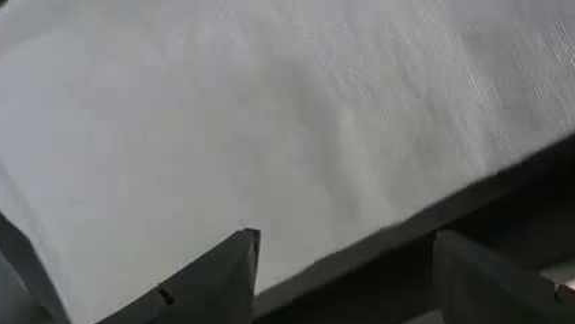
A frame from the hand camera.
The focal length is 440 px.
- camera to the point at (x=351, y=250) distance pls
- Around 14.1 centimetres
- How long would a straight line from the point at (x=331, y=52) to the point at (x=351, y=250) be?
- Around 6.2 centimetres
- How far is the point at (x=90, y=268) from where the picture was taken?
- Around 17.3 centimetres
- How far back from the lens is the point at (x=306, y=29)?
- Around 13.3 centimetres
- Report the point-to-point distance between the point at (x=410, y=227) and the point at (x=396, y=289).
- Around 1.9 centimetres
